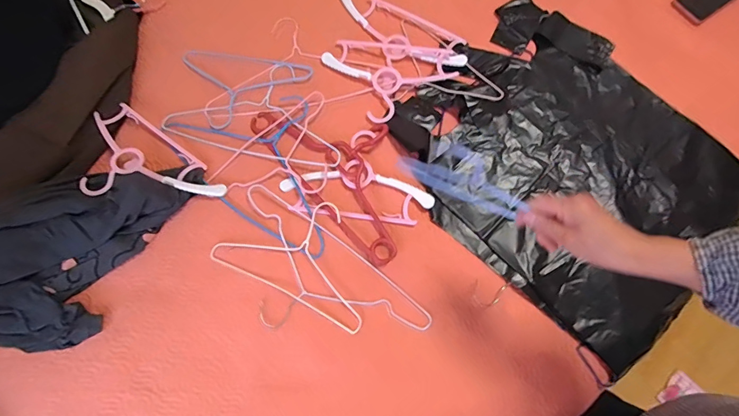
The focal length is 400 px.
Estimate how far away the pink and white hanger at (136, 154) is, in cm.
73.0
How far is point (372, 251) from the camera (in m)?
0.74
